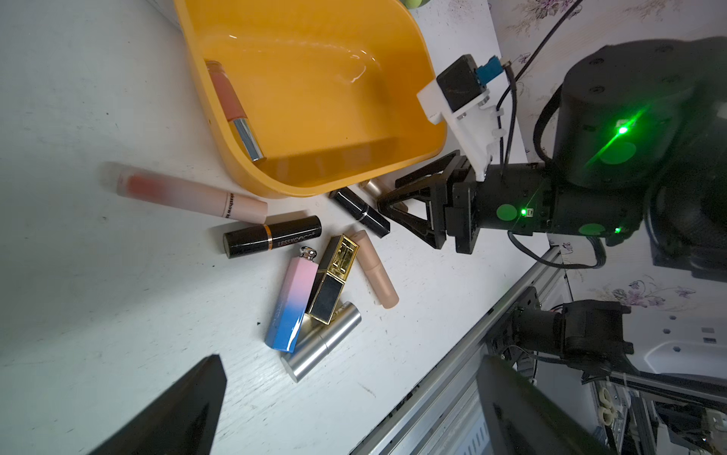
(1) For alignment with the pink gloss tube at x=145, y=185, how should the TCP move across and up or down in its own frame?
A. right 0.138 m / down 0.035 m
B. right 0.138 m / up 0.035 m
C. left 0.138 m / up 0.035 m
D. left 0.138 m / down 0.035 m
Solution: C.
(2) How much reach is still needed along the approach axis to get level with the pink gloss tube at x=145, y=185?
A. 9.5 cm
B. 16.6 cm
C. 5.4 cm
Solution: A.
